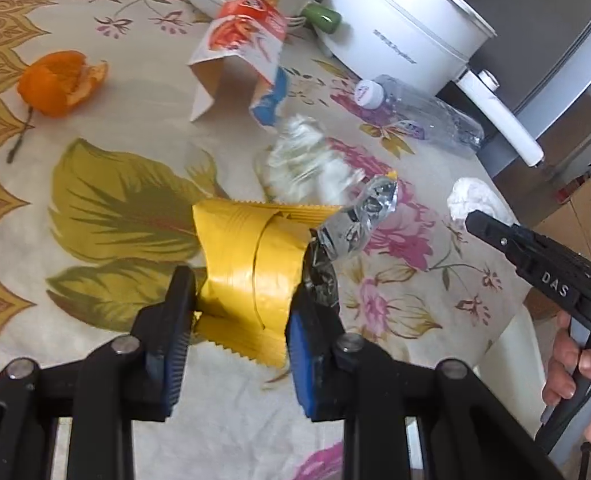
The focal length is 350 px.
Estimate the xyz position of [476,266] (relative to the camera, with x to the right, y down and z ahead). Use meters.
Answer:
(0.204, 0.036, 0.358)

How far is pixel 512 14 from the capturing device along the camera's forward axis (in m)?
0.50

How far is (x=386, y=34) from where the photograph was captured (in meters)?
0.35

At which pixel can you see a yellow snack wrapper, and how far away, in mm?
(252,265), 108 mm

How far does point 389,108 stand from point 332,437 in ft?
1.03

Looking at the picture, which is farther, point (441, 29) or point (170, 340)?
point (441, 29)

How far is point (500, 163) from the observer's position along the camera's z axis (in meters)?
0.61

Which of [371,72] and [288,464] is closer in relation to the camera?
[288,464]

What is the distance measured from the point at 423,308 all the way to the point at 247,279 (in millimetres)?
217

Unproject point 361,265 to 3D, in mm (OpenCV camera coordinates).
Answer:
(51, 20, 267)

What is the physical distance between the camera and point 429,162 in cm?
41.7

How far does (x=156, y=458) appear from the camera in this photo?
0.14 meters

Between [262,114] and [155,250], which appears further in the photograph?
[262,114]

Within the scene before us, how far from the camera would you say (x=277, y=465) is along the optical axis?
165 mm

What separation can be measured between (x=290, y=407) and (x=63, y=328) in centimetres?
12.9

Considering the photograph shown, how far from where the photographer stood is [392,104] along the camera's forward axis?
0.35 meters

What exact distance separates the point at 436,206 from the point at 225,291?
32.3cm

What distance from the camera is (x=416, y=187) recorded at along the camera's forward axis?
1.204 ft
